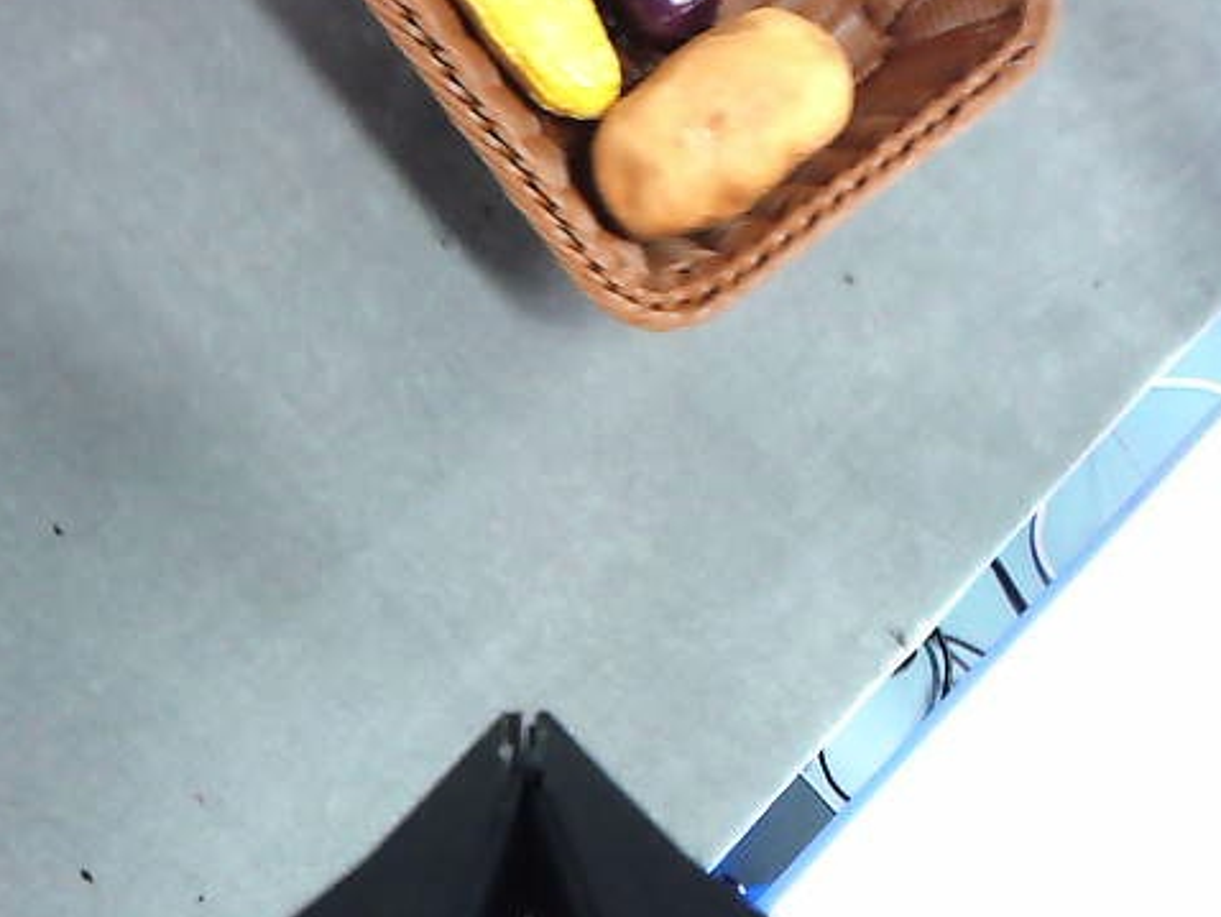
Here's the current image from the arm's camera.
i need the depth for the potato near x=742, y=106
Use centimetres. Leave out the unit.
42.4

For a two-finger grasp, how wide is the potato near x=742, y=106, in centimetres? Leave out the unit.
6.1

